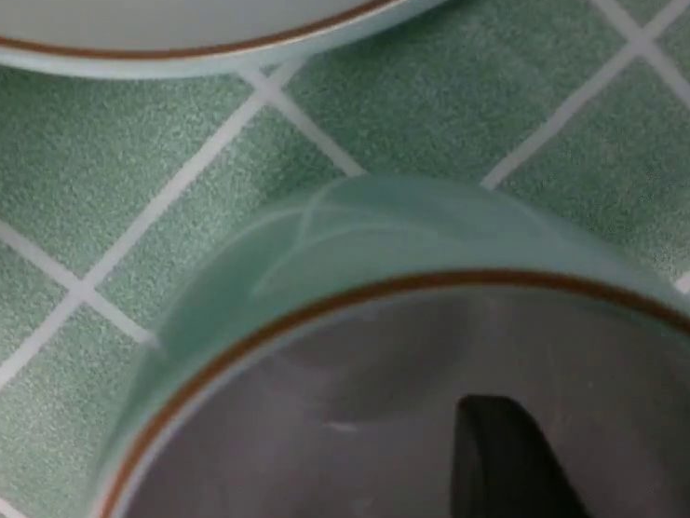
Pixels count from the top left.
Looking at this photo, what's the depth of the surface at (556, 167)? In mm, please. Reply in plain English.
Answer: Its depth is about 144 mm.
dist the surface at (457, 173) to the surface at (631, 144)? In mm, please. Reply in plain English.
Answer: Roughly 29 mm.
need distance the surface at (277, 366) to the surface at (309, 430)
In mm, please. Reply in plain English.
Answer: Best guess: 12 mm.
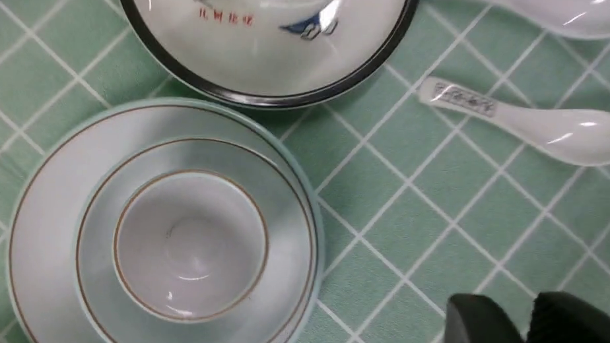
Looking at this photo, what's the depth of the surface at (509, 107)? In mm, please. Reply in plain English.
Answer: Its depth is about 396 mm.
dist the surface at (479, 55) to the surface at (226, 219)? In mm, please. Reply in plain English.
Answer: Roughly 217 mm.
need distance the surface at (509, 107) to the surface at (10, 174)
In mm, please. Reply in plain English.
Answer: Best guess: 315 mm.
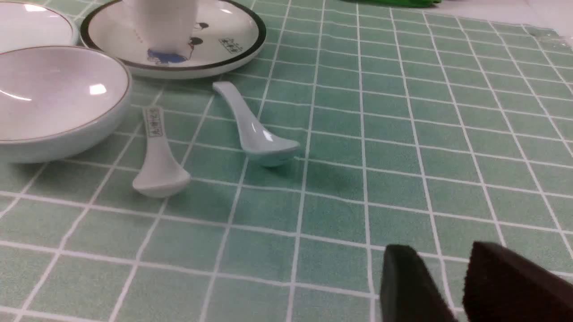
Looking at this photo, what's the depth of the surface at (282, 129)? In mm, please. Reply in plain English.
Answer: Its depth is about 363 mm.
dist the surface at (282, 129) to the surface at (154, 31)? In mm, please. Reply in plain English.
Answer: Roughly 165 mm.
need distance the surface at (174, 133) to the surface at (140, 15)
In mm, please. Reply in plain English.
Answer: Best guess: 133 mm.
